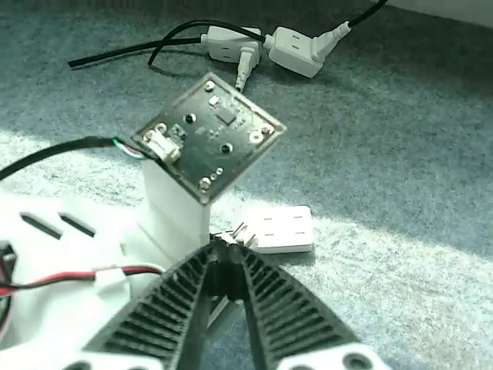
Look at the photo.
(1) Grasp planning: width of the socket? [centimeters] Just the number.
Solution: 3.3
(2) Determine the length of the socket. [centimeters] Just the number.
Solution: 5.6
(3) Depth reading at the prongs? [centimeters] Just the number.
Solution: 25.6
